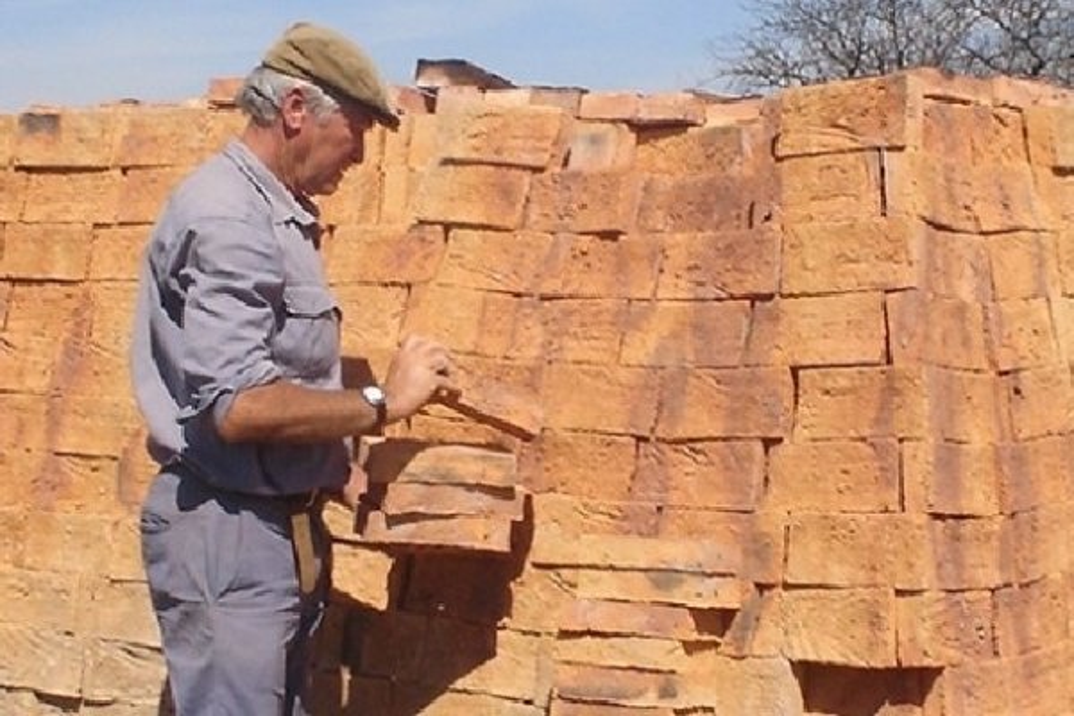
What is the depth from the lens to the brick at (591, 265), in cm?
518.6
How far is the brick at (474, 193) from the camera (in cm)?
536.7
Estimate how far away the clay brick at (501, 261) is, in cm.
530.9
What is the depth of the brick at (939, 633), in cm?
460.2
